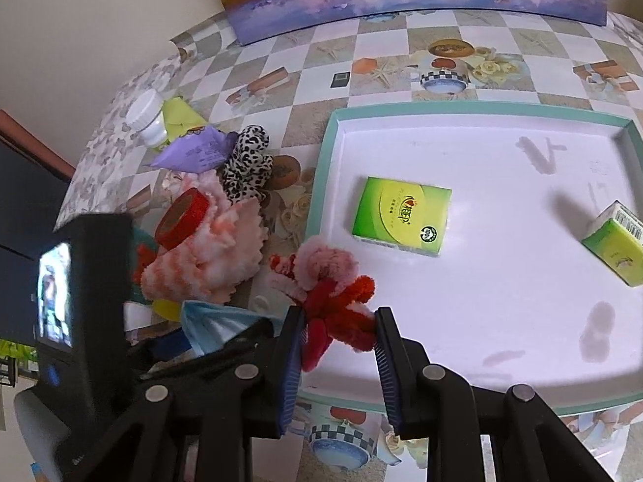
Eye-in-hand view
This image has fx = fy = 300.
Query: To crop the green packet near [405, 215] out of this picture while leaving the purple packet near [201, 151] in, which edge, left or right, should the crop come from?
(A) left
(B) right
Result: (B)
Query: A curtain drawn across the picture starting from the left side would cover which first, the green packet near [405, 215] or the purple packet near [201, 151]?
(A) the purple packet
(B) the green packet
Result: (A)
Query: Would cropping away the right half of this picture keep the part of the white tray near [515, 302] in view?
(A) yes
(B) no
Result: (B)
